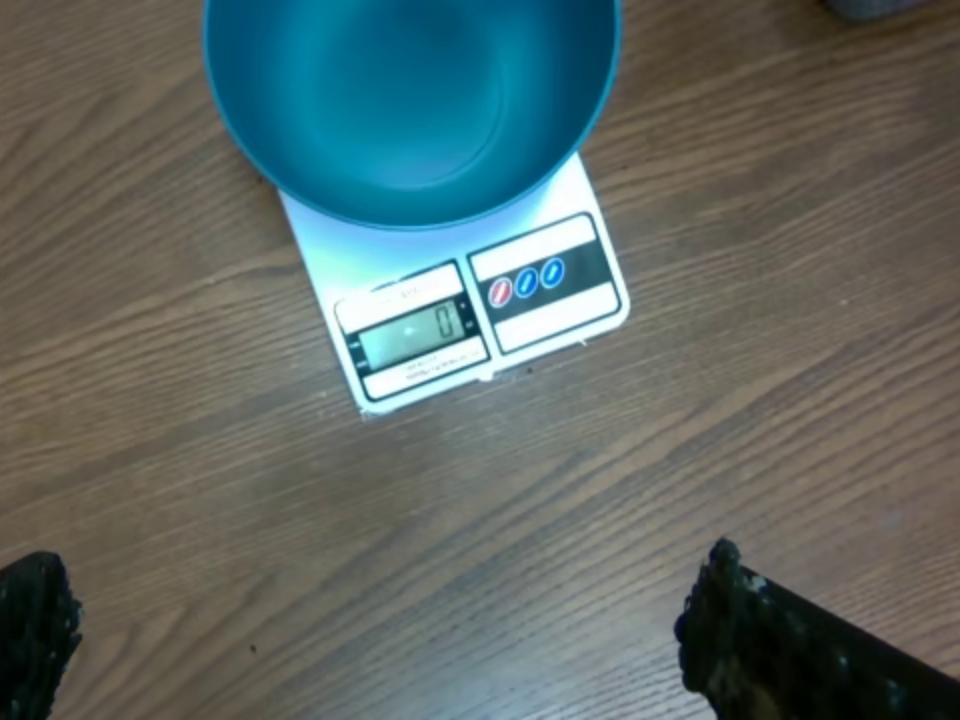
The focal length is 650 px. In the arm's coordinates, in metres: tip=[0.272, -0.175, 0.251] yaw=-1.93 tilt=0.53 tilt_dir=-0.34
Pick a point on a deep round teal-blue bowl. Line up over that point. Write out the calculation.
Deep round teal-blue bowl: pixel (411, 101)
Spot straight below the gripper: (394, 457)
Offset right in the image ≈ 0.007 m
Offset up in the image ≈ 0.182 m
Image right, in the arm's axes = (cos(yaw), sin(yaw)) = (cos(-1.93), sin(-1.93)) = (-0.352, -0.936)
Image up, in the arm's axes = (-sin(yaw), cos(yaw)) = (0.936, -0.352)
Move = offset right × image right + offset up × image up = 0.007 × (-0.352, -0.936) + 0.182 × (0.936, -0.352) = (0.168, -0.071) m
Goal = tip + move = (0.272, -0.175) + (0.168, -0.071) = (0.440, -0.246) m
Distance to move = √(0.168² + (-0.071)²) = 0.182 m
Lined up already (within 0.02 m)? 0.182 ≥ 0.02, so no
